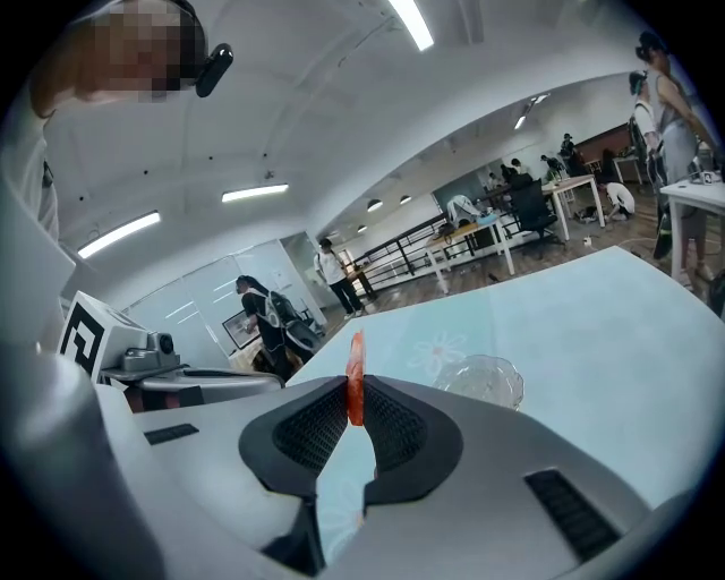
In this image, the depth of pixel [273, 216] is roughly 351 centimeters.
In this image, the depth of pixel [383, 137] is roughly 243 centimeters.
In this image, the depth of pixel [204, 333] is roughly 221 centimeters.
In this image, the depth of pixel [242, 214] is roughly 301 centimeters.
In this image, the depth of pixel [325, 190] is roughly 354 centimeters.
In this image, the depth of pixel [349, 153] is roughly 285 centimeters.
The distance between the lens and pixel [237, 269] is 283 centimeters.
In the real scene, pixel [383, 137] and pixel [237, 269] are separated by 359 centimeters, point to point.
